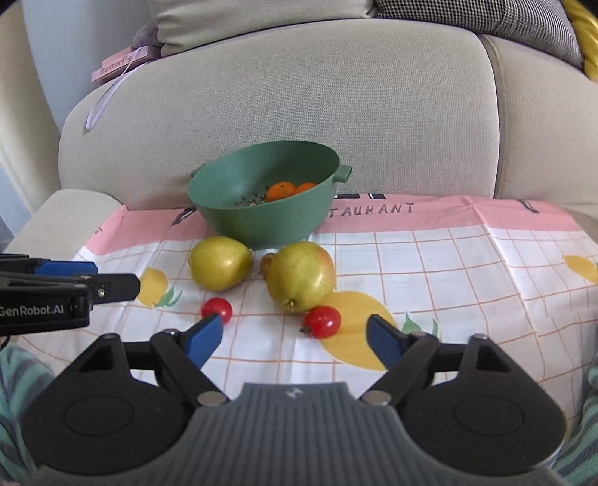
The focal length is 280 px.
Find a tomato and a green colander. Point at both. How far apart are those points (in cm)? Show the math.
Tomato: pixel (322, 321), depth ≈ 23.0 cm
Green colander: pixel (229, 188), depth ≈ 41.1 cm
Difference across the image ≈ 19.7 cm
Depth difference = 41.1 − 23.0 = 18.1 cm
Straight-line distance = √(difference across the image² + depth difference²) = √(19.7² + 18.1²) = 26.8 cm
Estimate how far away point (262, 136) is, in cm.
40.7
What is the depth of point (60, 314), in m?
0.089
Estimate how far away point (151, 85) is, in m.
0.402
